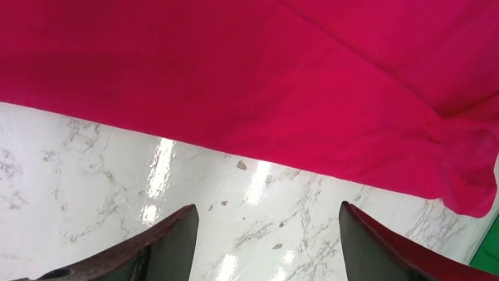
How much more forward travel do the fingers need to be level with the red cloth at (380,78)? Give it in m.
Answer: 0.161 m forward.
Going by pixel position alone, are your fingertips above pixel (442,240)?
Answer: Yes.
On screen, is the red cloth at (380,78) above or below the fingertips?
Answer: In the 2D image, the red cloth at (380,78) is above the fingertips.
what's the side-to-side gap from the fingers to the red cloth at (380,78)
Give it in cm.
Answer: About 9.9 cm to the right, I think.
